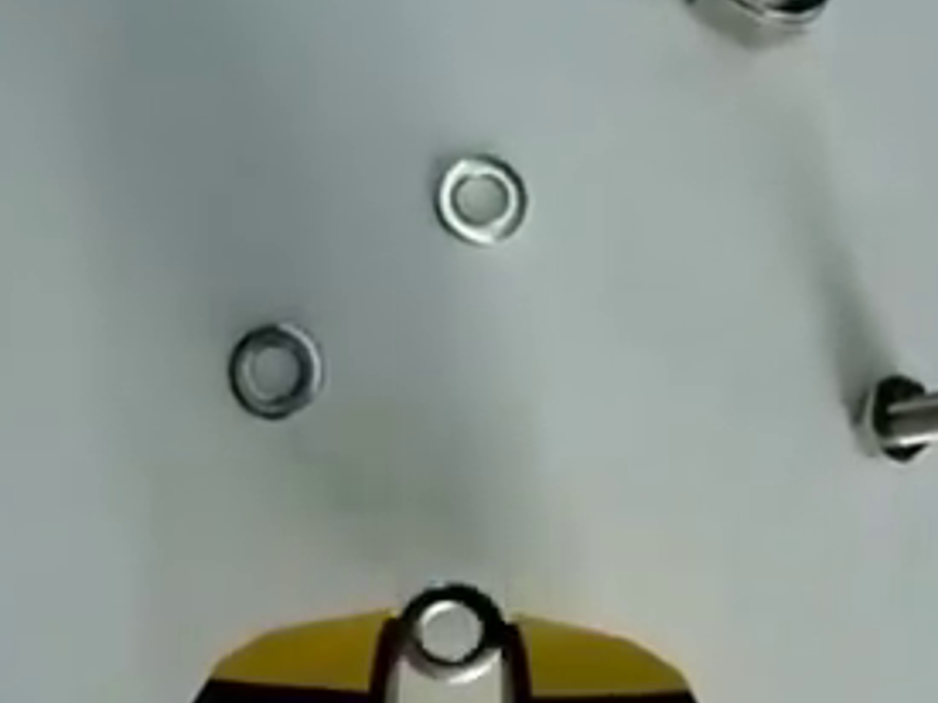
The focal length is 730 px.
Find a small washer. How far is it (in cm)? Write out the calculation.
Position in the image: (482, 192)
Edges: (434, 199), (526, 199)
Size in the image = 526 - 434 = 92 px
True size ≈ 1.9 cm
Depth = focal length · true size / size in the image = 730 · 1.9 / 92 = 15.1 cm
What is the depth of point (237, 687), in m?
0.078
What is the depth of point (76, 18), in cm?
16.3
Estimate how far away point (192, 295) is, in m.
0.144
